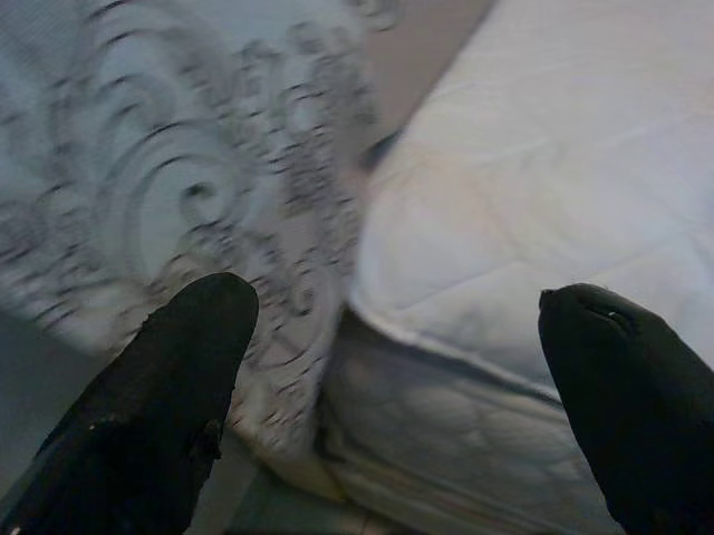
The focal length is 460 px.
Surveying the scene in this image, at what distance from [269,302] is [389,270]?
109 mm

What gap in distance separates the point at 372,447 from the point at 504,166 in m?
0.33

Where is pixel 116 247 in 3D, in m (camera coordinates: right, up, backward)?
(-0.101, 0.008, -0.187)

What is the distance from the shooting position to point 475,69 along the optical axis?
463 millimetres

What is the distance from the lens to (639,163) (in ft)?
1.16

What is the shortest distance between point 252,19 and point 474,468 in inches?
16.04

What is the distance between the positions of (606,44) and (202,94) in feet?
1.42

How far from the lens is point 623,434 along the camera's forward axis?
0.07 m

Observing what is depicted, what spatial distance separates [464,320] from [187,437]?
26.3cm

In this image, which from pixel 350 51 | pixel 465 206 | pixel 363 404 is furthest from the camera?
pixel 363 404

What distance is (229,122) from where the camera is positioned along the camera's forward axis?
22.3 cm

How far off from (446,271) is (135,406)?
28.0cm

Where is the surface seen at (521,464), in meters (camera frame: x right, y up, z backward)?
(0.136, -0.167, -0.386)

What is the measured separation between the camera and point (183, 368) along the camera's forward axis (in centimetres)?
7.0

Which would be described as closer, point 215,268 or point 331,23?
point 215,268

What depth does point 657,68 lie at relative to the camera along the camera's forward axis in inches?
16.65

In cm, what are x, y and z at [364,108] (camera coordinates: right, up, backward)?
(0.2, 11.2, -32.2)

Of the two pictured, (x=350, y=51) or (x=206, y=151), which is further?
(x=350, y=51)

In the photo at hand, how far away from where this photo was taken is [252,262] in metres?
0.24

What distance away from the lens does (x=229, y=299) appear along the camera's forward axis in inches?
3.57

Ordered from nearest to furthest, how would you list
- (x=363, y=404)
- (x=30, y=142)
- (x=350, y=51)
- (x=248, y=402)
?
(x=30, y=142) → (x=248, y=402) → (x=350, y=51) → (x=363, y=404)

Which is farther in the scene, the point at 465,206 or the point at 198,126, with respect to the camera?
the point at 465,206

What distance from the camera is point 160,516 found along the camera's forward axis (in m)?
0.07
